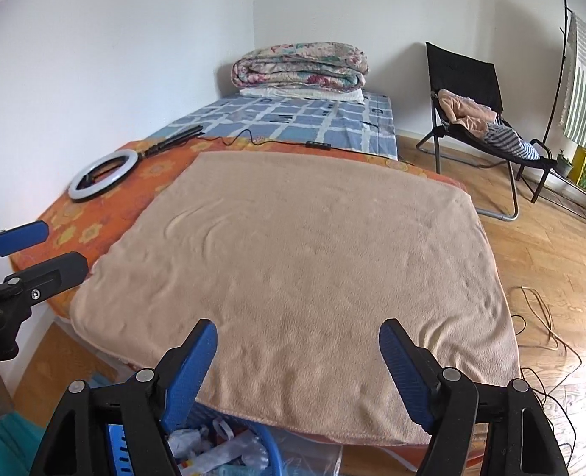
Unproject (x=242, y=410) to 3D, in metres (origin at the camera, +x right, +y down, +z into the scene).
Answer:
(-0.052, 0.171, 0.215)

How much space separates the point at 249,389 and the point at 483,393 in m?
0.227

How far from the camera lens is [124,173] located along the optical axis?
1.863ft

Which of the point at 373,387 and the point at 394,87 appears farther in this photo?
the point at 394,87

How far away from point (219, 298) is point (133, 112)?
93.5cm

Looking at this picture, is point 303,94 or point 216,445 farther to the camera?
point 303,94

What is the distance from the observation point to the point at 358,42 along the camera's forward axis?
133.6cm

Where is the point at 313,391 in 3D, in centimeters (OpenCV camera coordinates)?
(2.0, 15.2, 22.8)

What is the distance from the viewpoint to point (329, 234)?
1.290 feet

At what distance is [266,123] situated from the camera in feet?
2.909

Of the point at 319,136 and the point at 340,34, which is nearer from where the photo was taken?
the point at 319,136

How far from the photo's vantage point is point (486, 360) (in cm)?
23.2

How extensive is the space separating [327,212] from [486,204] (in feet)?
3.683

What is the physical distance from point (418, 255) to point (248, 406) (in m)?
0.313

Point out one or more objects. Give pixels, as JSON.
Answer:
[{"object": "clear bag", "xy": [308, 471]}]

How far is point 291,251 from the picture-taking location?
0.368 meters

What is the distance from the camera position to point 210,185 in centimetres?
50.1

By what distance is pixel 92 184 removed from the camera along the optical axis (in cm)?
56.9
